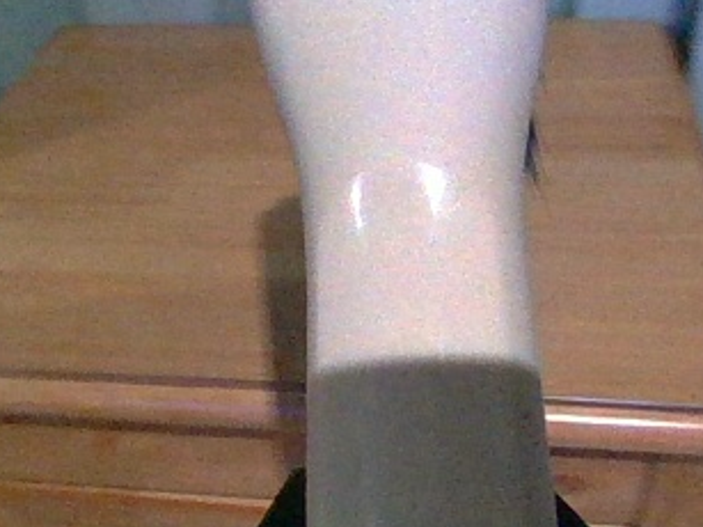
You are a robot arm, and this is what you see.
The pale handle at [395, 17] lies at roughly 9.6 centimetres from the camera.
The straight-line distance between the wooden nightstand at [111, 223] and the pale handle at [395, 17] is 46.4 centimetres.
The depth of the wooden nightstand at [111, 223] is 53.7 centimetres.
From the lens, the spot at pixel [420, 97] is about 9.5 centimetres away.
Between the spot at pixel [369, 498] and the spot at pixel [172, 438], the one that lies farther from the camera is the spot at pixel [172, 438].
